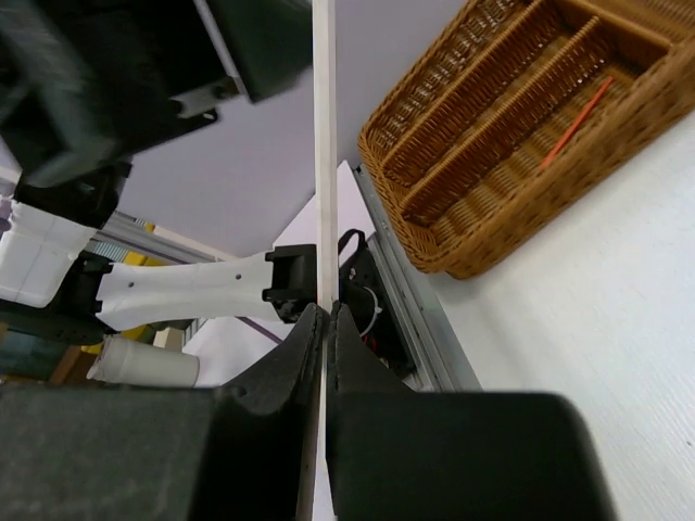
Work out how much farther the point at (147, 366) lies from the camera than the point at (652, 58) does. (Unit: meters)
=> 0.460
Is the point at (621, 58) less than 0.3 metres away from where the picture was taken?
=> nope
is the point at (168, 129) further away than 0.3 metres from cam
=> nope
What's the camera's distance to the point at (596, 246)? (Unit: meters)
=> 0.362
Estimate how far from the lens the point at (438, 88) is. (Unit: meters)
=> 0.574
